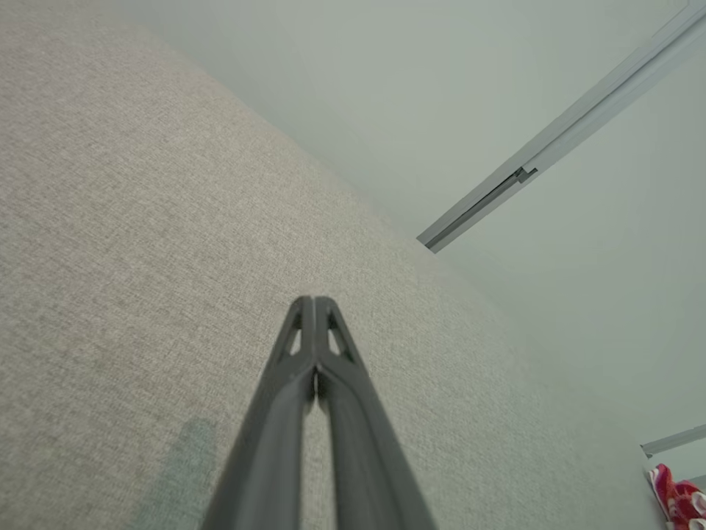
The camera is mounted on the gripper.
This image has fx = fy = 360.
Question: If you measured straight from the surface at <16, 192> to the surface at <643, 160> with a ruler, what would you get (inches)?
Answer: 31.4 inches

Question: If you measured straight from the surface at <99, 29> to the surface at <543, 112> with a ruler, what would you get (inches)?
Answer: 23.3 inches

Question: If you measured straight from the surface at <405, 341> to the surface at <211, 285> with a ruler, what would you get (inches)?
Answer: 5.8 inches

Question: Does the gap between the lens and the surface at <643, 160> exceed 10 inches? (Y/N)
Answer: Y

